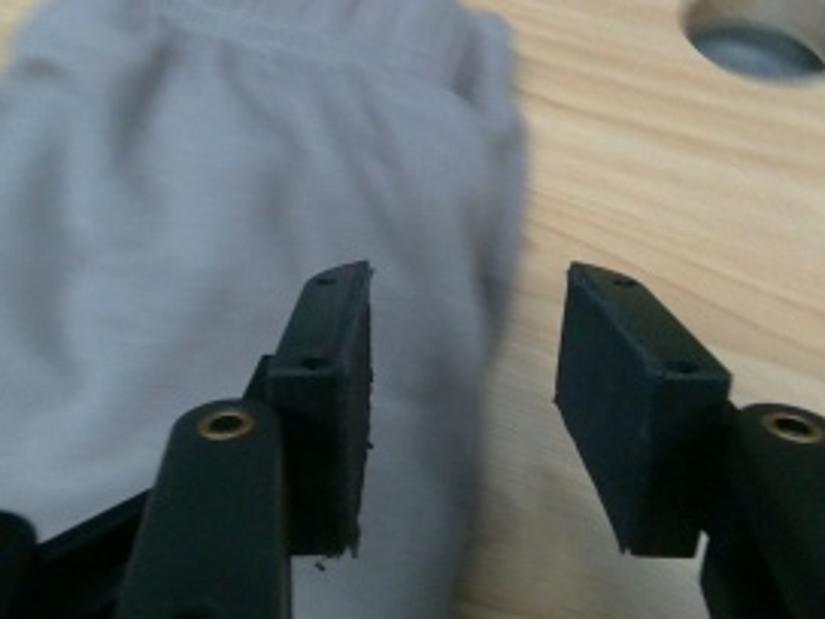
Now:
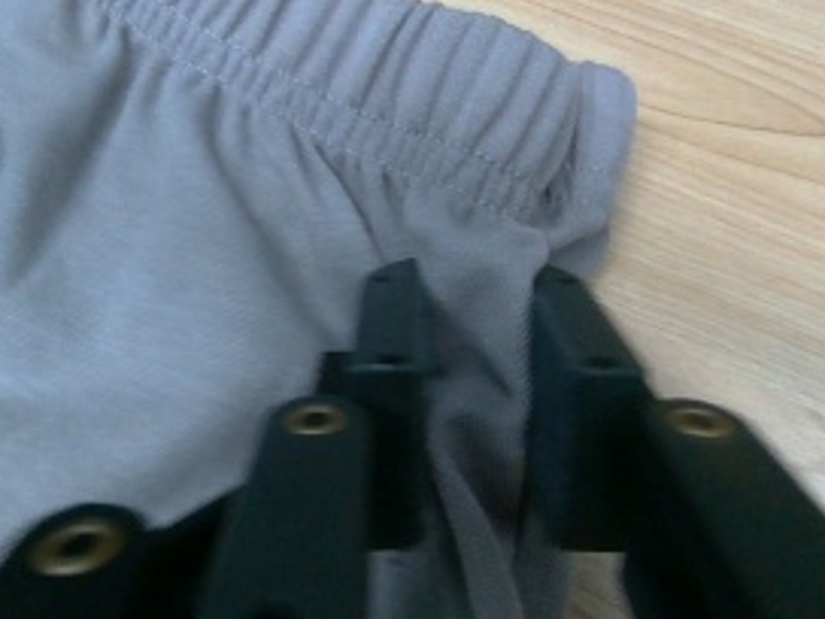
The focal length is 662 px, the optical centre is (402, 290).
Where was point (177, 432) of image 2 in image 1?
out of view
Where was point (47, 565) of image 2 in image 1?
on the gripper
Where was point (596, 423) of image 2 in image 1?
on the gripper
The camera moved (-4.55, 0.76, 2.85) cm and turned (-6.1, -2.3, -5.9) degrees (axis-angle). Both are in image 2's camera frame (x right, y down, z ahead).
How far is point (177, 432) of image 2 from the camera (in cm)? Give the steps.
In image 1: out of view, so can't triangulate
Depth by eye ≈ 9.0 cm
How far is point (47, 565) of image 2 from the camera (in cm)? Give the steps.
In image 1: it moves with the camera, so can't triangulate
Depth by eye ≈ 5.3 cm
